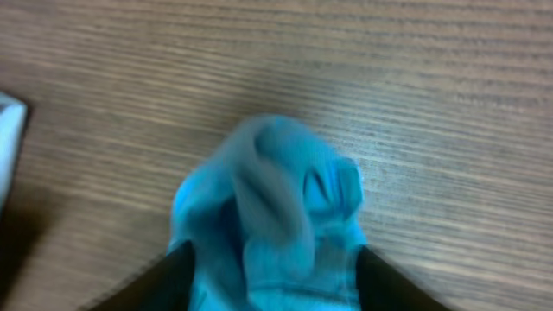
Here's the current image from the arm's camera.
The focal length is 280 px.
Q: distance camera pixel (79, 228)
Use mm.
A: 133 millimetres.
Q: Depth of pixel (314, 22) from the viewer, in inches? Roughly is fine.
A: 5 inches.
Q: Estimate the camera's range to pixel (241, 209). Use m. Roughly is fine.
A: 0.10 metres.
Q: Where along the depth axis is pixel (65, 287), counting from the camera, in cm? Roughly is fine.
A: 13 centimetres.
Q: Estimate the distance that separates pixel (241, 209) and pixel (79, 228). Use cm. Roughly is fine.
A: 9 centimetres.
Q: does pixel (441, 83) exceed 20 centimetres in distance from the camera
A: No.
